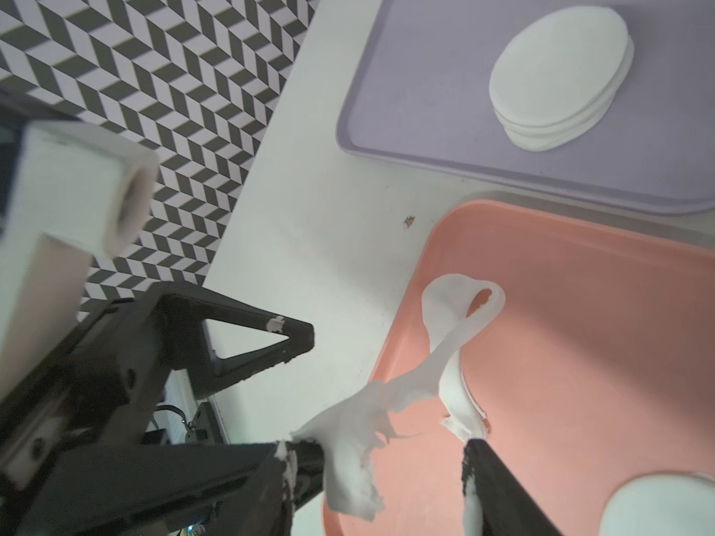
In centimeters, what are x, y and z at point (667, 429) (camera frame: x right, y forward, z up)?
(13.6, 13.1, -6.6)

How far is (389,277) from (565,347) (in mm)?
125

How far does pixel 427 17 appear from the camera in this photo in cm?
28.1

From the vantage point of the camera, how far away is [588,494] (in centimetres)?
14.2

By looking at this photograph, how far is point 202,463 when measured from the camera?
0.087 m

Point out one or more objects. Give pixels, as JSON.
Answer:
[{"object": "hanging dough", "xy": [350, 467]}]

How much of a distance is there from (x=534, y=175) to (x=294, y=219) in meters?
0.251

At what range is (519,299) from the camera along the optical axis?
0.179 meters

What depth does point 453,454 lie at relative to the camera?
18.3cm

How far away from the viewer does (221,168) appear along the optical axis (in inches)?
19.84

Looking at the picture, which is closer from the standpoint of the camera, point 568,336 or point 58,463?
point 58,463

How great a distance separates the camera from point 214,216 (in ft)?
1.739

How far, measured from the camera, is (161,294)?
150 millimetres

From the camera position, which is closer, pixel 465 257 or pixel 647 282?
pixel 647 282

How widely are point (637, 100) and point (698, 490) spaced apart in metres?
0.175

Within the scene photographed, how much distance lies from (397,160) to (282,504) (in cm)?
23.9

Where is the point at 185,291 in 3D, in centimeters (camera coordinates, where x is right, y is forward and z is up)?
(-9.2, 15.8, -1.2)

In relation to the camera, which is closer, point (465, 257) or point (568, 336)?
point (568, 336)
